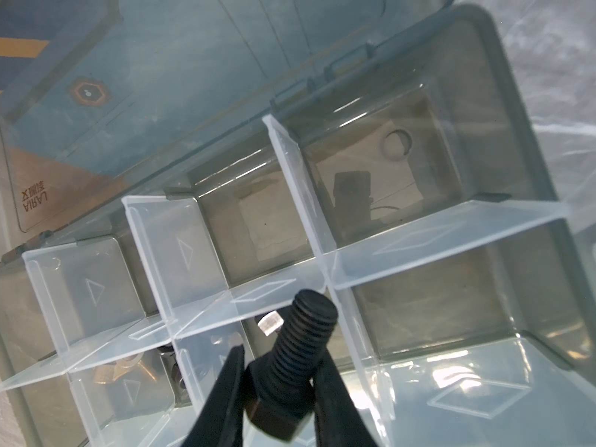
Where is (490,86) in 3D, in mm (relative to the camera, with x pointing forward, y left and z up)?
(87, -64, 43)

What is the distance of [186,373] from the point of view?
4.22 inches

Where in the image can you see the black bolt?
[302,332]

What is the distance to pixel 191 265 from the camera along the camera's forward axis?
0.133 meters

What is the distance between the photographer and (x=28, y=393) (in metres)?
0.157

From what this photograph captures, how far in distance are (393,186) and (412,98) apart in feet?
0.135

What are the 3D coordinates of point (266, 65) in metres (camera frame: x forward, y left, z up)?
(0.141, 0.019, 0.085)

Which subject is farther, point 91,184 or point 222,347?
point 91,184

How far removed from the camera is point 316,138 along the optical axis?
14.0 cm

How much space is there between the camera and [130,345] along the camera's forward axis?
12.3 cm

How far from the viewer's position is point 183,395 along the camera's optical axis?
0.590ft

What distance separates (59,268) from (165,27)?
0.151 m

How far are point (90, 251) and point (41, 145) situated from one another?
0.104 metres

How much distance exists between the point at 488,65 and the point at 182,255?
0.475 ft

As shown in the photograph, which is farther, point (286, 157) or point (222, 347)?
point (222, 347)

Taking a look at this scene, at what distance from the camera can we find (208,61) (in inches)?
5.80

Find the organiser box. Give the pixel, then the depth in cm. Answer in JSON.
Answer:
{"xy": [510, 101], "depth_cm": 8.3}

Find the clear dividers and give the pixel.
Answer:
[320, 216]

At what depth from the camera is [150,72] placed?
15.5cm

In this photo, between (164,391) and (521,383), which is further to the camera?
(164,391)
